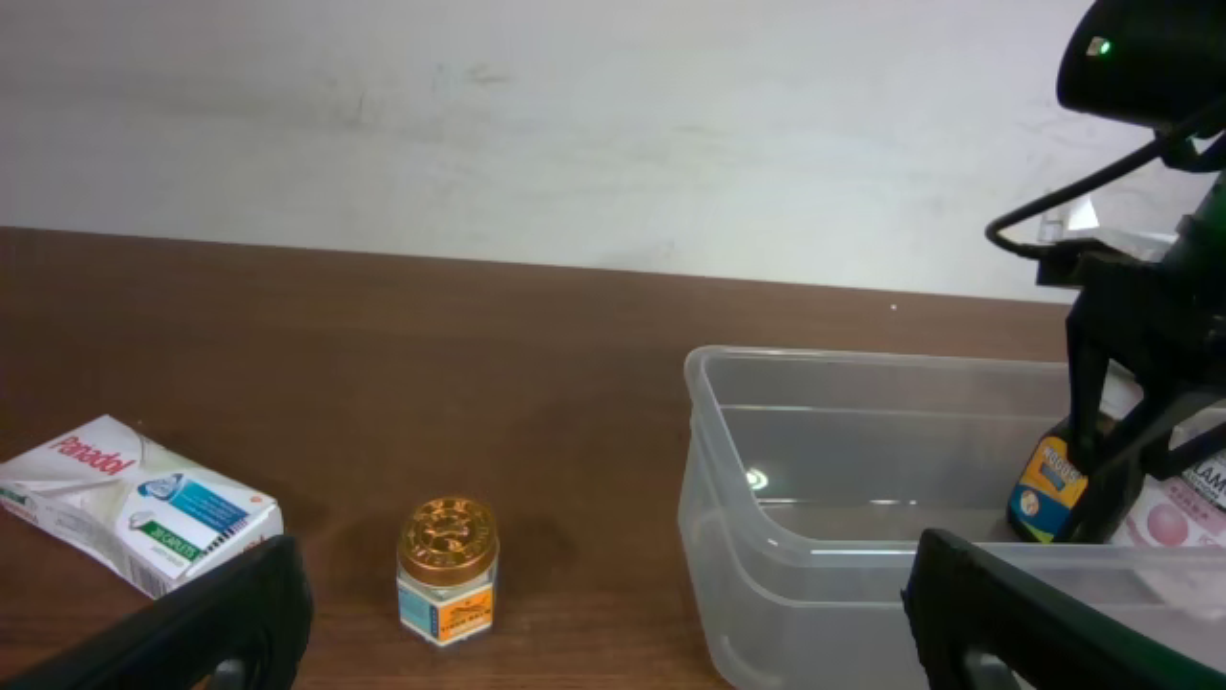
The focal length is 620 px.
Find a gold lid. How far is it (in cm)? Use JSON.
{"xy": [449, 537], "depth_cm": 24.5}
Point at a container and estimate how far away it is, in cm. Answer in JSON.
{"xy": [878, 441], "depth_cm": 34.6}
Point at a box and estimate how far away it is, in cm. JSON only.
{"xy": [163, 518], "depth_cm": 25.6}
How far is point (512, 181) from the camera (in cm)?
58.4
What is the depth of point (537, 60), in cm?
53.7
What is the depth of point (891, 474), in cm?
35.8
